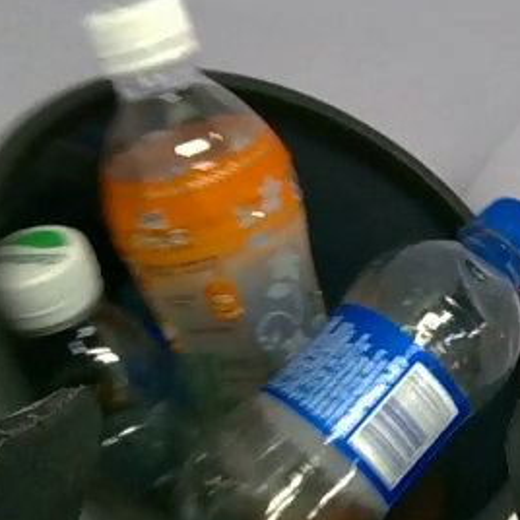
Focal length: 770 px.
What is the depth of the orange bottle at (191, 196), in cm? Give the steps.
True span ≈ 6.3 cm
Opposite edges: (111, 237), (286, 148)
Span in pixels = √((286 − 111)² + (237 − 148)²) = 196 px
Depth = focal length × true span / span in pixels = 770 × 6.3 / 196 = 24.8 cm
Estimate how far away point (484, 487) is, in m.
0.253
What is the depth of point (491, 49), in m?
0.550
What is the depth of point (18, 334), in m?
0.225
